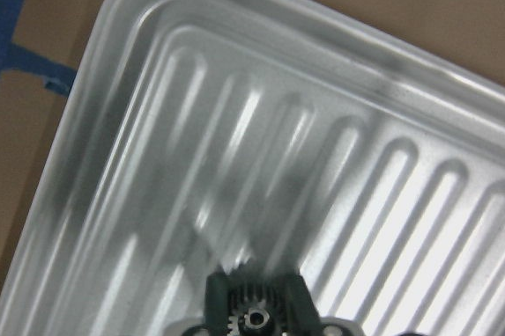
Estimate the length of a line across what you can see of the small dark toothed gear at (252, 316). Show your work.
True size ≈ 1.6 cm
Edges: (230, 316), (284, 316)
Size in the image = 284 − 230 = 54 px
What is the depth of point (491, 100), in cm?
13.7
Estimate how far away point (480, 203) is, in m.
0.15
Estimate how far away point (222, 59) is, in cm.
13.8
